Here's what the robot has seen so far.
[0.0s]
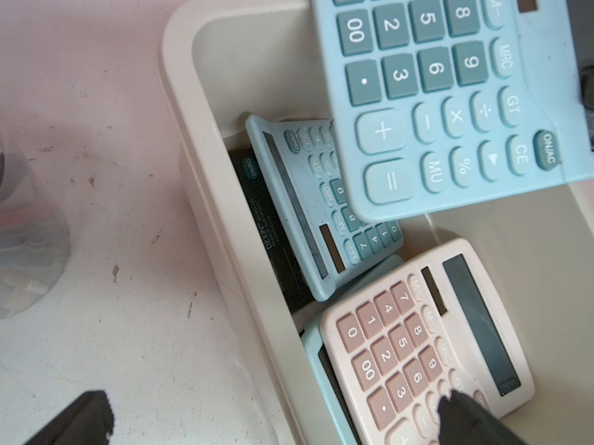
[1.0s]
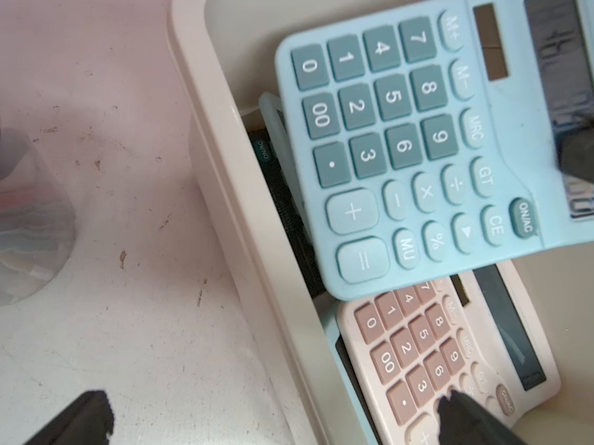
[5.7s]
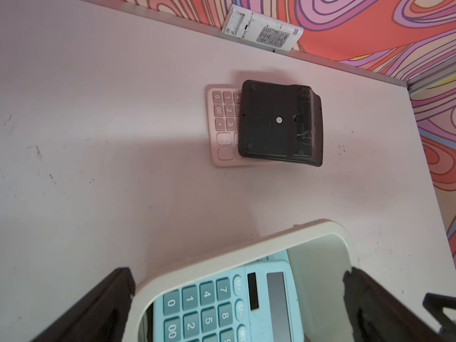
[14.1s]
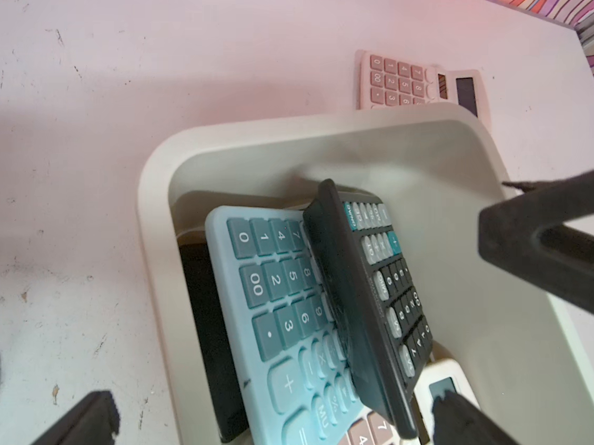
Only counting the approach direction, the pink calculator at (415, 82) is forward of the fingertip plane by 14.2 inches.
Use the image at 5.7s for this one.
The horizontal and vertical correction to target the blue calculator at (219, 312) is 0.6 inches left and 5.6 inches down.
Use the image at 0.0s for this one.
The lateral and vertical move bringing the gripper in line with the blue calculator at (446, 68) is 3.3 inches right and 2.8 inches up.
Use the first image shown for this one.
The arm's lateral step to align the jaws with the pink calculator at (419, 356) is 3.8 inches right.
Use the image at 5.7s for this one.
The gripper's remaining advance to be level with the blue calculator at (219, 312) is 2.8 inches.
